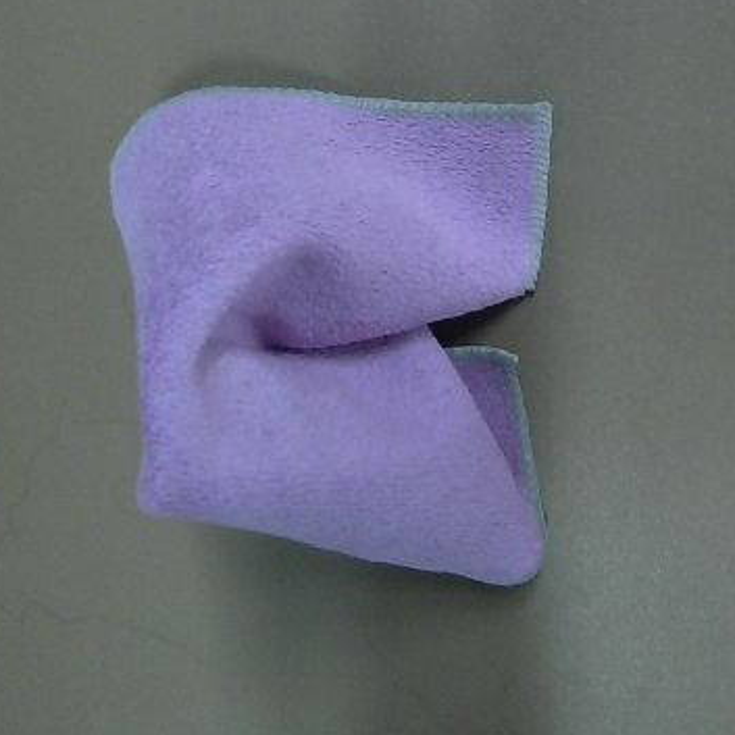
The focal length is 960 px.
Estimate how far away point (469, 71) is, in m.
0.32
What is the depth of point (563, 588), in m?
0.33
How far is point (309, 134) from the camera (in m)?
0.29
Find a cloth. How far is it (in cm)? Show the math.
Pixel: (327, 344)
Edges: (323, 548), (331, 96)
Size in the image = sqrt((331 - 323)**2 + (548 - 96)**2) = 452 px
Actual size ~ 13.6 cm
Distance from the camera = focal length * actual size / size in the image = 960 * 13.6 / 452 = 28.9 cm
